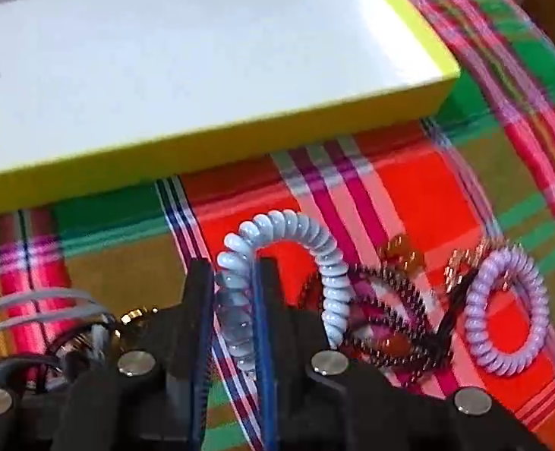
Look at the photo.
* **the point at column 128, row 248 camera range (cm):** 16.9
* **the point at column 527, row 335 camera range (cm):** 18.8
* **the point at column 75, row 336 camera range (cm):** 14.0
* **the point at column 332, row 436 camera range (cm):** 7.1
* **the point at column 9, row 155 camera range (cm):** 17.2
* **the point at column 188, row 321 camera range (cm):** 9.3
